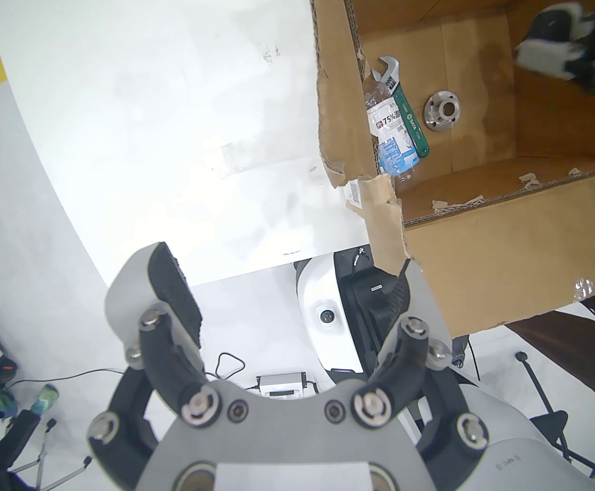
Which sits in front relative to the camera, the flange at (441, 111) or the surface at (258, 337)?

the flange at (441, 111)

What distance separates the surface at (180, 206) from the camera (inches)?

14.8 inches

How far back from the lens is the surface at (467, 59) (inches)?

12.6 inches

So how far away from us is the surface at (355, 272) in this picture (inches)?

33.0 inches

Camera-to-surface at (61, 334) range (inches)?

45.2 inches

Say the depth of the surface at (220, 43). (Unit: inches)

12.0 inches

